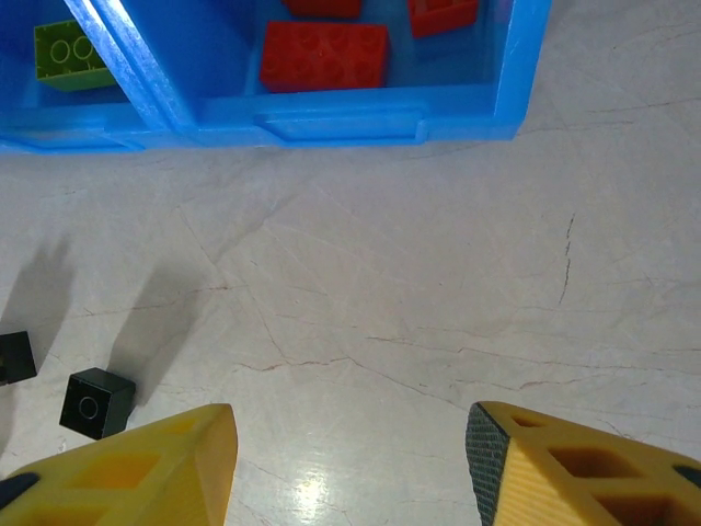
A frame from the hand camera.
Mirror the photo across its vertical centre line. From the red lego at (308, 55), which way is the lime-green lego at (69, 65) now, right or left?
Right.
If the photo were rotated 180 degrees, which side of the lime-green lego at (69, 65) would the red lego at (308, 55) be on, right or left?
Left.
